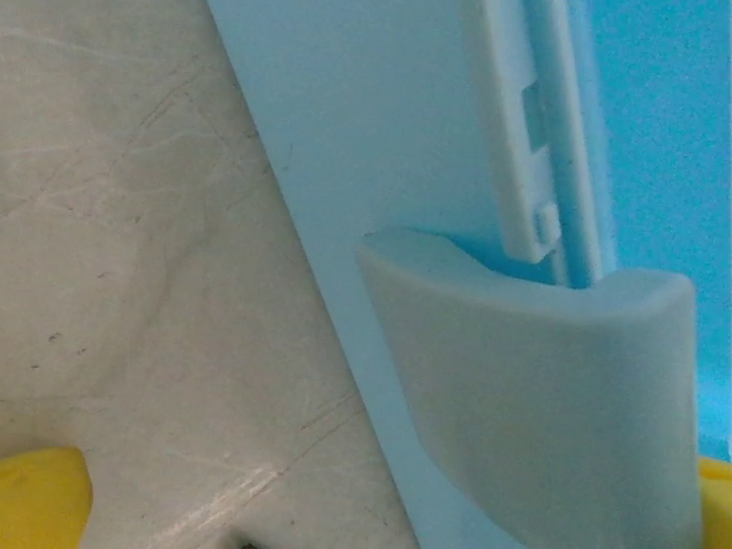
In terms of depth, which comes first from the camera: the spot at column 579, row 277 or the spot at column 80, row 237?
the spot at column 579, row 277
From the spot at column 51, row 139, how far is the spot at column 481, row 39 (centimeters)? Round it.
roughly 7 cm
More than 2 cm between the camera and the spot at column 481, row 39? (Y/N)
Y
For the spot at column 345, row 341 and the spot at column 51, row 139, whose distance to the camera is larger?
the spot at column 345, row 341
